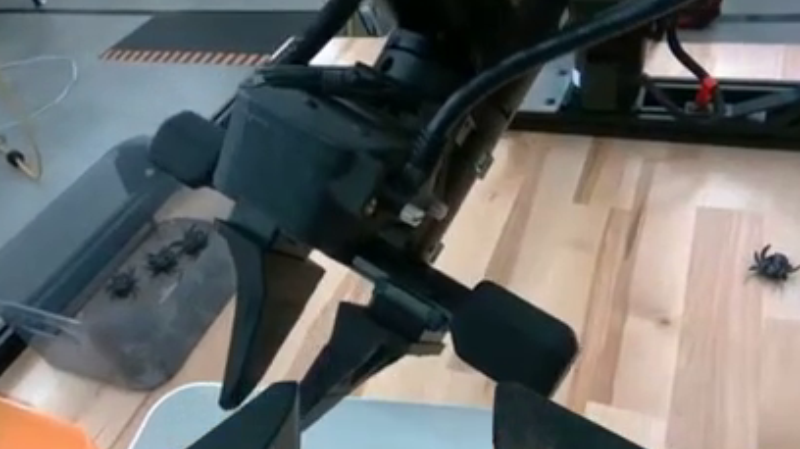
From the tips of the fingers, how far forward along the approach axis is the tiny black toy spider located at column 773, row 267?
30 centimetres
Should the hand be moved left or right to match up with the tiny black toy spider located at column 773, row 267?
Right
